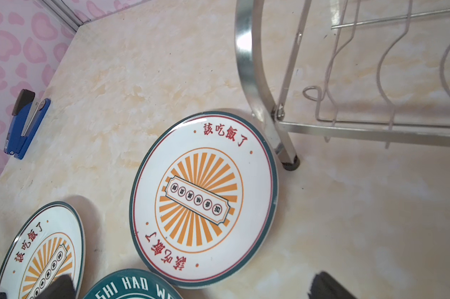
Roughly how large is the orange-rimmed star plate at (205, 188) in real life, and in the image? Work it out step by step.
Actual span ≈ 17.4 cm
Edge pixels: (163, 277), (245, 120)
Span in pixels = √((245 − 163)² + (277 − 120)²) = 177 px
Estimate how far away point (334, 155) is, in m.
0.218
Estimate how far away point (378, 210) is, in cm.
18.7
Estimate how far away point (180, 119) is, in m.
0.339
